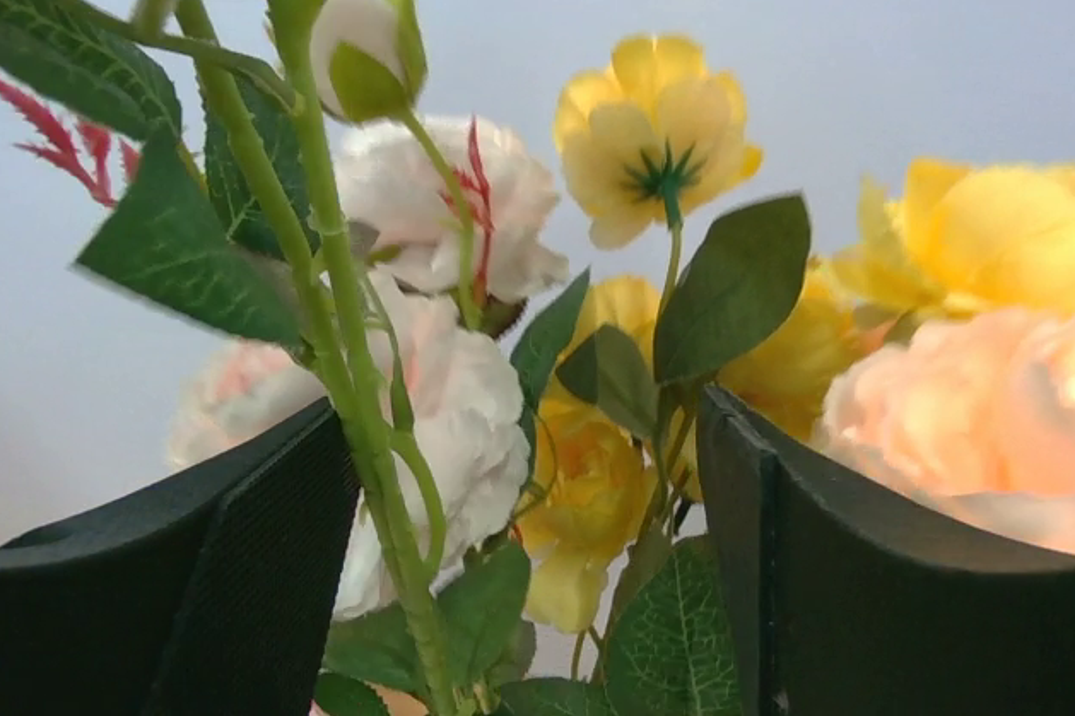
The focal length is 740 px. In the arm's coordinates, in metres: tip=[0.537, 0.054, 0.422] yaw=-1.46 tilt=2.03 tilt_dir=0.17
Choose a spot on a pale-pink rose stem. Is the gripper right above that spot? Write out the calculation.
Pale-pink rose stem: at (359, 399)
Spot straight below the gripper: (529, 444)
Offset right in the picture: about -0.029 m
Offset up in the picture: about -0.023 m (as if seen from straight overhead; perspective puts the point's pixel above the landing spot)
Picture right, in the arm's axes = (cos(yaw), sin(yaw)) = (cos(-1.46), sin(-1.46)) = (0.111, -0.994)
Picture up, in the arm's axes = (-sin(yaw), cos(yaw)) = (0.994, 0.111)
Move = offset right * picture right + offset up * picture up = -0.029 * (0.111, -0.994) + (-0.023) * (0.994, 0.111) = (-0.026, 0.026) m
Target = tip + move = (0.537, 0.054) + (-0.026, 0.026) = (0.511, 0.080) m
Length of the move = sqrt((-0.026)^2 + 0.026^2) = 0.037 m
Lined up (within 0.02 m)? 0.037 >= 0.02, so no
